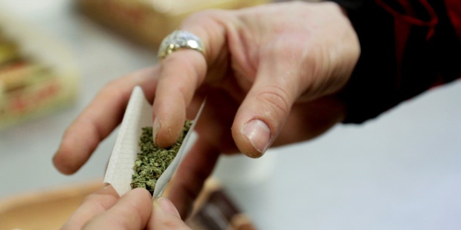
Input: Estimate the distance between the camera and the white rolling paper. No need to be exact. Reply in plain English.
Output: Judging by eye, the white rolling paper is 343 mm from the camera.
Input: Estimate the distance between the camera and the silver ring. No need to be exact. Reply in plain English.
Output: Judging by eye, the silver ring is 389 mm from the camera.
Input: Estimate the distance between the camera and the spot at pixel (281, 31). No need to be exact. Reply in plain English.
Output: Judging by eye, the spot at pixel (281, 31) is 400 mm from the camera.
Input: Estimate the distance between the camera and the spot at pixel (136, 196). No need to be exact. Reply in plain English.
Output: Judging by eye, the spot at pixel (136, 196) is 308 mm from the camera.
